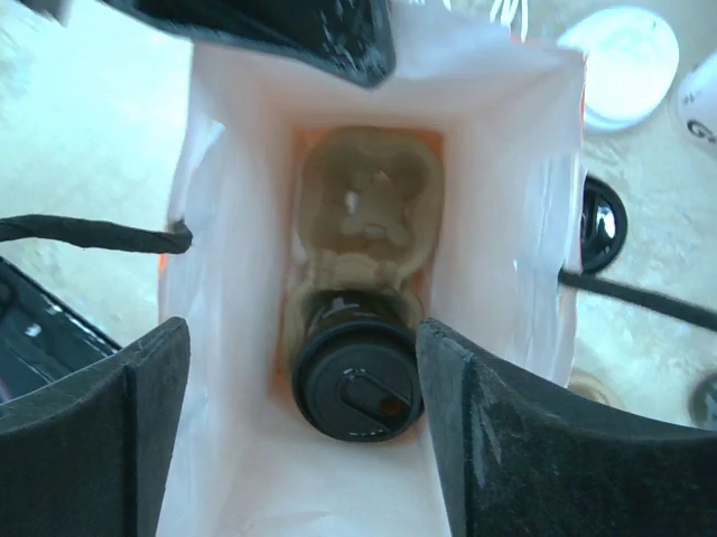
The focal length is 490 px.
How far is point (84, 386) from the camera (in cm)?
9.0
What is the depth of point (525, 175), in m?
0.167
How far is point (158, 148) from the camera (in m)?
0.433
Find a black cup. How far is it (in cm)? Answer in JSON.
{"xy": [356, 388], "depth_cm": 29.7}
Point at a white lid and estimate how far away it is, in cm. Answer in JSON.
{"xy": [624, 38], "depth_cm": 35.9}
